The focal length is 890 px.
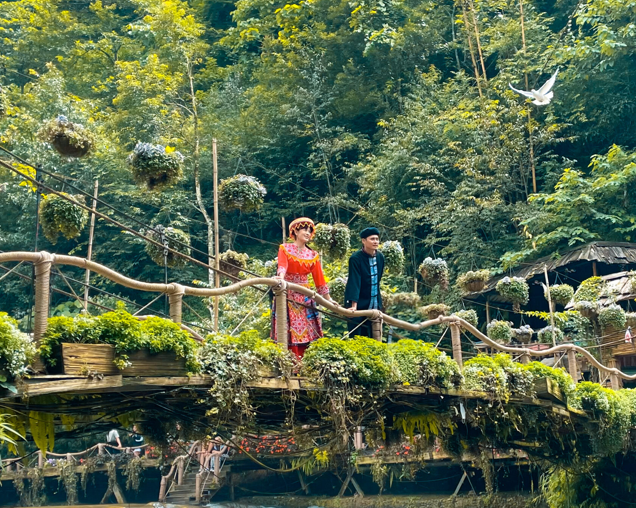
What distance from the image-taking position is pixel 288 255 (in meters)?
8.26

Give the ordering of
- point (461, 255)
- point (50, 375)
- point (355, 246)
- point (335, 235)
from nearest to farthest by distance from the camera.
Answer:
point (50, 375) → point (335, 235) → point (461, 255) → point (355, 246)

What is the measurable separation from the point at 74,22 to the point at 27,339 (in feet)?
96.5

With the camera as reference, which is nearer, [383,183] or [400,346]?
[400,346]

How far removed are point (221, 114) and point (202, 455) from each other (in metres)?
12.4

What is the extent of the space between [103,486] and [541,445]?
1616 centimetres

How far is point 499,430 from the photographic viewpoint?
33.9ft

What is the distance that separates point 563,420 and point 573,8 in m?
20.3

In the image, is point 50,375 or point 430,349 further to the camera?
point 430,349

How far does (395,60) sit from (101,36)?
11.4 m

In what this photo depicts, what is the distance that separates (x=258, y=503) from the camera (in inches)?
782

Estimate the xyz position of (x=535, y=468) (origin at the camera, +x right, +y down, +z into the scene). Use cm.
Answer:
(407, 399, 1655)

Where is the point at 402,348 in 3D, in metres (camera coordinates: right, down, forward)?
(0.79, 0.88, 8.30)

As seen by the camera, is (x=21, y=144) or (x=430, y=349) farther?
(x=21, y=144)

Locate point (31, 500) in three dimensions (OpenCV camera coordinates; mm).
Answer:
(-7633, 6569, 23820)

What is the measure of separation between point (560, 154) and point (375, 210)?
17.9 feet

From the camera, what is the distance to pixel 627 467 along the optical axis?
1387 centimetres

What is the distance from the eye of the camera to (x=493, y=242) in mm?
23199

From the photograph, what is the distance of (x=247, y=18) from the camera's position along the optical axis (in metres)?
32.6

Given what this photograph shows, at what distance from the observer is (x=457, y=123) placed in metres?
24.4

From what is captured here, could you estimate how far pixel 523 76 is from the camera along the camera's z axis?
2582 cm

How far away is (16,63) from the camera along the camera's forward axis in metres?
32.0

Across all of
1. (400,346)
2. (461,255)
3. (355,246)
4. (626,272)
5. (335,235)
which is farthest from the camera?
(355,246)
